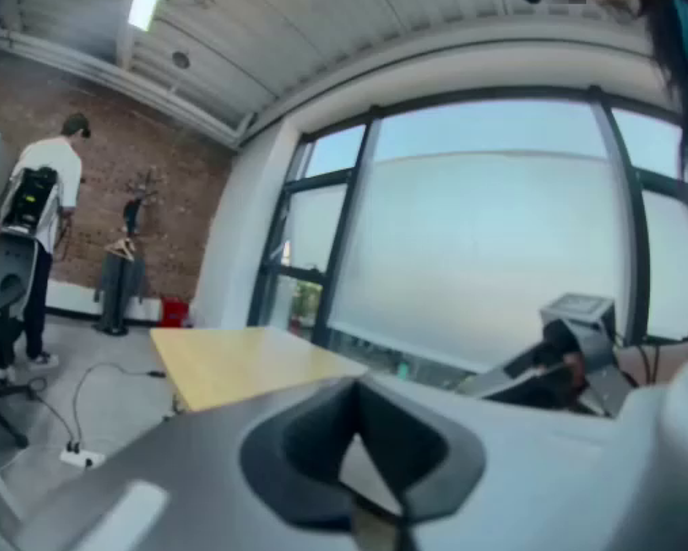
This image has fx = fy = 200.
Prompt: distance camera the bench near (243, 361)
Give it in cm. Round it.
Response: 61 cm.

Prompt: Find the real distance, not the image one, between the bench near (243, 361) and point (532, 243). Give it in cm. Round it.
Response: 138 cm.

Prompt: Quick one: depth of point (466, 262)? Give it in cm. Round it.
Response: 100 cm.

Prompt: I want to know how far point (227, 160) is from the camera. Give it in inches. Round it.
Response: 96 in.

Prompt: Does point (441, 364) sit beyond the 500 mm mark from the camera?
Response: Yes.

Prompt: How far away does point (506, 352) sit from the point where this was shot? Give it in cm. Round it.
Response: 81 cm.

